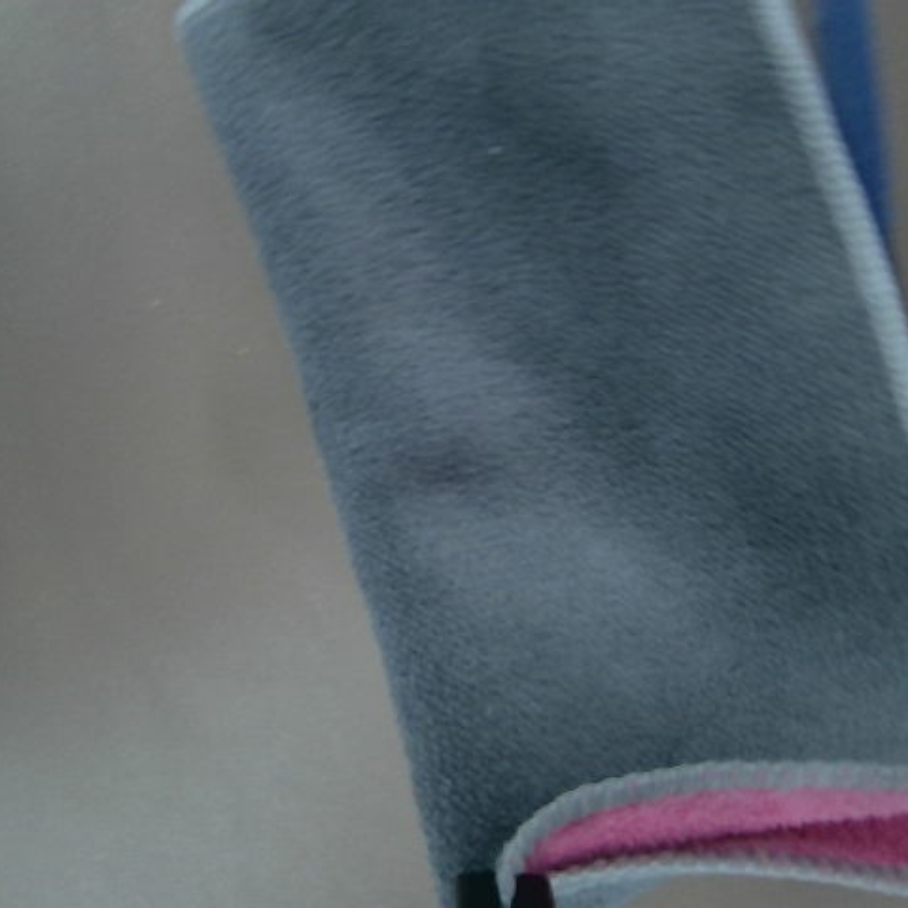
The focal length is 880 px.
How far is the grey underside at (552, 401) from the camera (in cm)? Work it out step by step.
True size ≈ 12.6 cm
Opposite edges: (330, 469), (864, 306)
Size in pixels = √((864 - 330)² + (469 - 306)²) = 558 px
Distance = focal length × true size / size in pixels = 880 × 12.6 / 558 = 19.9 cm
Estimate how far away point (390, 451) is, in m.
0.211
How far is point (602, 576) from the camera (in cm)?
20.2
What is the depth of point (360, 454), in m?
0.213
